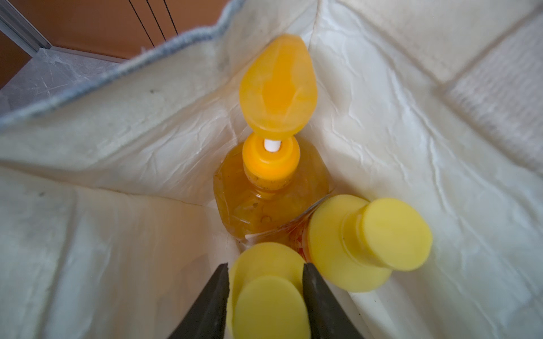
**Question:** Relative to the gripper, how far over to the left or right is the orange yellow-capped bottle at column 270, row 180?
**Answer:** Right 0.002 m

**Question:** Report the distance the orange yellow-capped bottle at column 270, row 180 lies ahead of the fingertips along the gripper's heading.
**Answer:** 0.037 m

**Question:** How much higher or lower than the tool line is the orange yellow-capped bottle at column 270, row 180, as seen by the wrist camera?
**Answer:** Up 0.029 m

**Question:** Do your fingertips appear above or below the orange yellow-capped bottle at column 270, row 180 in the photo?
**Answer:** Below

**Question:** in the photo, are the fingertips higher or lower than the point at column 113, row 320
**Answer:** Higher

